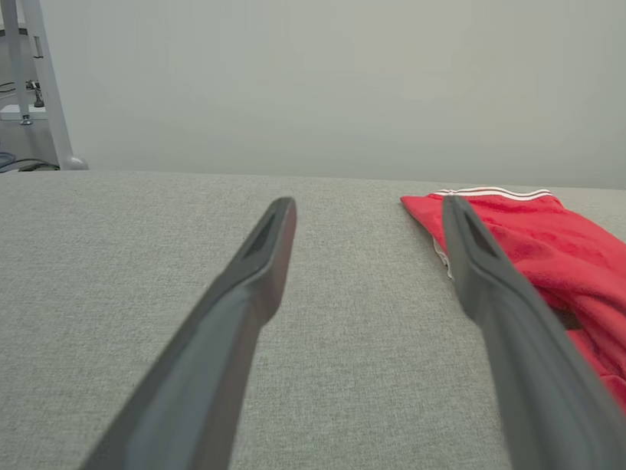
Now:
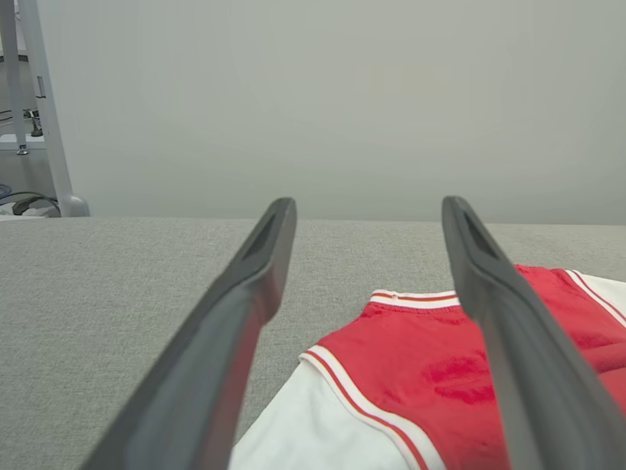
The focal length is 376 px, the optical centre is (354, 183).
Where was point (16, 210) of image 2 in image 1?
[20, 176]
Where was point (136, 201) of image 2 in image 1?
[135, 163]
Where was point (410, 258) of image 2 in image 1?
[398, 210]
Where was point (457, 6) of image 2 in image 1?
out of view
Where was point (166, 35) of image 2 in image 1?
out of view
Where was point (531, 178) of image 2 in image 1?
[527, 143]
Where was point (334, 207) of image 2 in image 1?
[330, 171]
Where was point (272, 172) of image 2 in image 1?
[268, 134]
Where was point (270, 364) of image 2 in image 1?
hidden
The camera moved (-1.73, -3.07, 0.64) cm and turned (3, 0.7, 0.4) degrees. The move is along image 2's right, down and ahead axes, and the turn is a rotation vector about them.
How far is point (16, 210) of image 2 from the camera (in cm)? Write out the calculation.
Same point in image 1: (20, 176)
Lens distortion: too large to triangulate
Depth by eye ~ 94.6 cm
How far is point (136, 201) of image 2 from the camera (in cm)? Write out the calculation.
Same point in image 1: (135, 163)
Lens distortion: small
With the camera's turn undone = (135, 163) rotated by (-3, -0.7, -0.4) degrees = (129, 184)
Disparity in y = 184 - 201 = -17 px
Pixels from centre = 184 - 183 = 1 px
Depth = (focal length * move down - pixels from centre * move ahead) / disparity = (376 * (-3.07) - 1 * 0.64) / (-17) = (-1154.32 - 0.64) / (-17) = -1154.96 / (-17) = 67.9 cm
